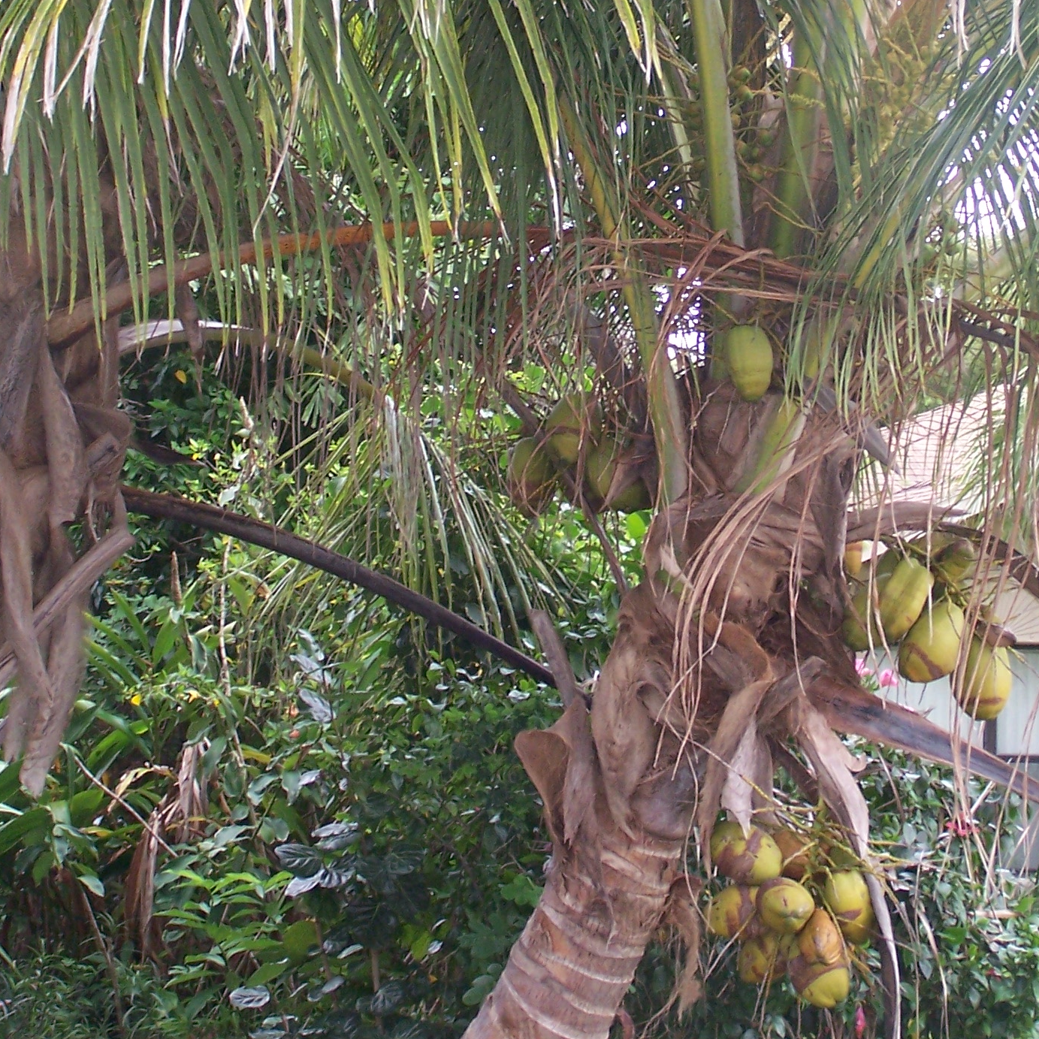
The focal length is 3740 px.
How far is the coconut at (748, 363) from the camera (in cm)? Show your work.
Opposite edges: (736, 324), (755, 402)
Actual span ≈ 23.6 cm
Span in the image = √((755 − 736)² + (402 − 324)²) = 80 px
Depth = focal length × actual span / span in the image = 3740 × 23.6 / 80 = 1103.3 cm
